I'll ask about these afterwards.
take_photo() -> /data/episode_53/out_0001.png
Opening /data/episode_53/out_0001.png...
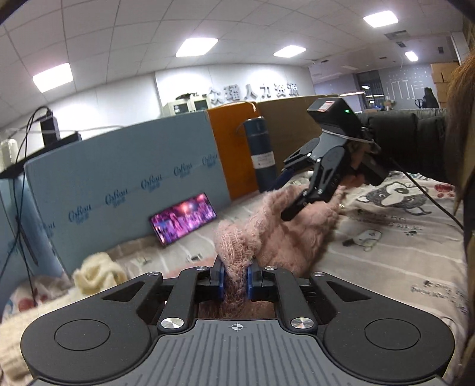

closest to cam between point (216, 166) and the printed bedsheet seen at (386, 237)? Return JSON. {"value": "printed bedsheet seen at (386, 237)"}
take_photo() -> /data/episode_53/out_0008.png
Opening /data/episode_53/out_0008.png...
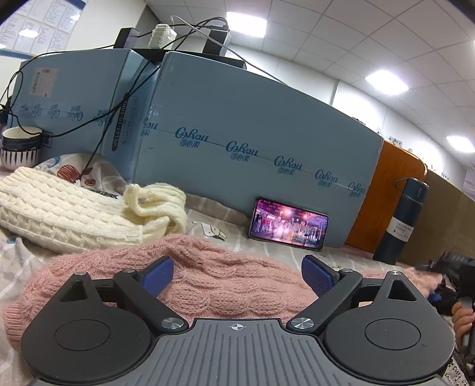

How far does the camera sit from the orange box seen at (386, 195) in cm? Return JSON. {"value_cm": 47.5}
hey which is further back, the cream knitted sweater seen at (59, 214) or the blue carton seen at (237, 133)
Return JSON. {"value": "blue carton"}
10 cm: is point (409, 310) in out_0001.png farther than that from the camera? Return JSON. {"value": false}
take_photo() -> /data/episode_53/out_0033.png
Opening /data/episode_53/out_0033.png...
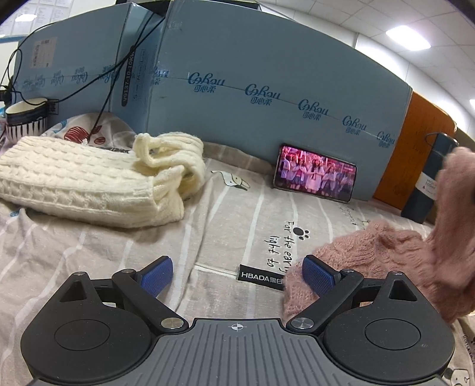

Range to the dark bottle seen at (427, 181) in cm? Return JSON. {"value_cm": 35.0}
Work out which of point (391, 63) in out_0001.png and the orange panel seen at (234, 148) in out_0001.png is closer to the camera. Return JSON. {"value": "orange panel seen at (234, 148) in out_0001.png"}
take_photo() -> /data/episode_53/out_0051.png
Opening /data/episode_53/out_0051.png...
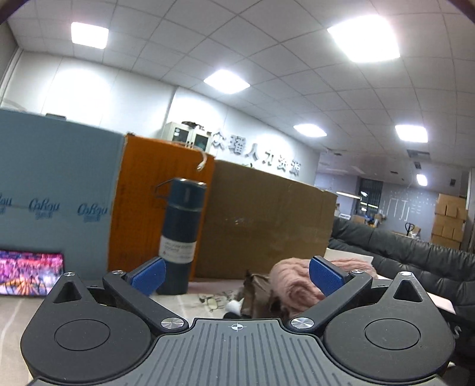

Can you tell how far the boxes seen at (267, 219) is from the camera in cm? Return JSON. {"value_cm": 55.0}
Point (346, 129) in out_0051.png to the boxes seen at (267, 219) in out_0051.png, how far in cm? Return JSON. {"value_cm": 427.5}
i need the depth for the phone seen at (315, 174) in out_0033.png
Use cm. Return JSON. {"value_cm": 35.9}
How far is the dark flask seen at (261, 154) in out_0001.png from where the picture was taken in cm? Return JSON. {"value_cm": 61.7}
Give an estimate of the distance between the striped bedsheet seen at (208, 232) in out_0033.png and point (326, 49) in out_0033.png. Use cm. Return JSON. {"value_cm": 32.6}
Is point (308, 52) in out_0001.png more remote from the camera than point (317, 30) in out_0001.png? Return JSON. {"value": true}
